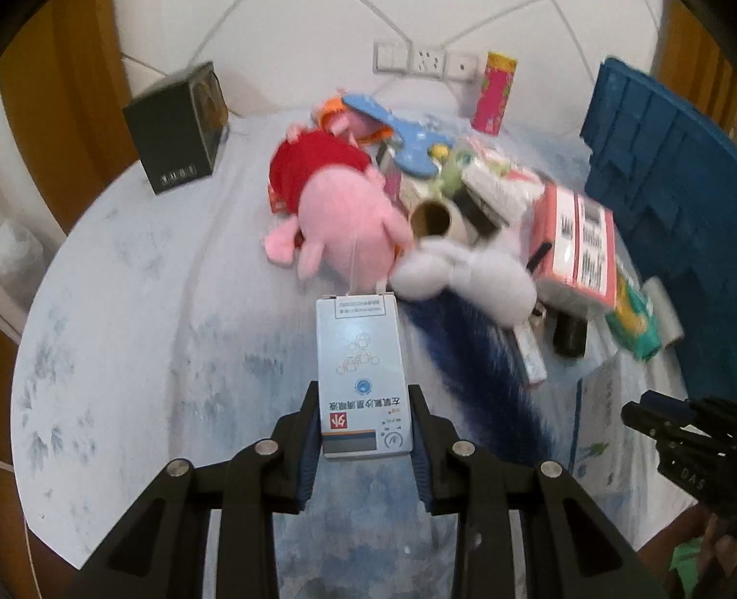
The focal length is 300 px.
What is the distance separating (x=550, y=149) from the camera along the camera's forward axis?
0.58m

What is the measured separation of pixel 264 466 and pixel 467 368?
0.697ft

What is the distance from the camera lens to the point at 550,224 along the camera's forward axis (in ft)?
0.74

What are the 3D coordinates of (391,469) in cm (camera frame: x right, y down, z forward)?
(1.7, 12.6, 19.5)

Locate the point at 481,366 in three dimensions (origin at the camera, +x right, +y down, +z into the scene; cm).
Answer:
(9.7, 5.7, 23.8)

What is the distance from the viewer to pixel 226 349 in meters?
0.24

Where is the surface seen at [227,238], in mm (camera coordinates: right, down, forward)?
(-168, -75, 325)

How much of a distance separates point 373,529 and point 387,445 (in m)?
0.14

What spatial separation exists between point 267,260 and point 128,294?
0.612 ft

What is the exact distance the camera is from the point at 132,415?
19.7cm

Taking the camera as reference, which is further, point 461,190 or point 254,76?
point 254,76

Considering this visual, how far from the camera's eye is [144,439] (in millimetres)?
186

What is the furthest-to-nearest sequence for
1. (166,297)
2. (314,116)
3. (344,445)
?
(314,116), (166,297), (344,445)

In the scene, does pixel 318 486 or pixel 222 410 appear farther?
pixel 222 410

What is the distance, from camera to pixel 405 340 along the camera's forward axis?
10.18 inches

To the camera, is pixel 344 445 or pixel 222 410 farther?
pixel 222 410

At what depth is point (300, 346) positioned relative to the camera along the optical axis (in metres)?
0.25

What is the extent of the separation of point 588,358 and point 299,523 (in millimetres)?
318

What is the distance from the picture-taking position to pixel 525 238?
10.30 inches

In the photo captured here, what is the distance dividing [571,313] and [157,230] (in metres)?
0.52

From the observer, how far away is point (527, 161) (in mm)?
503

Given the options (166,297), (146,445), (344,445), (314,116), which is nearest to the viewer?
(344,445)

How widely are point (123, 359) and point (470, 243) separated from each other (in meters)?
0.36
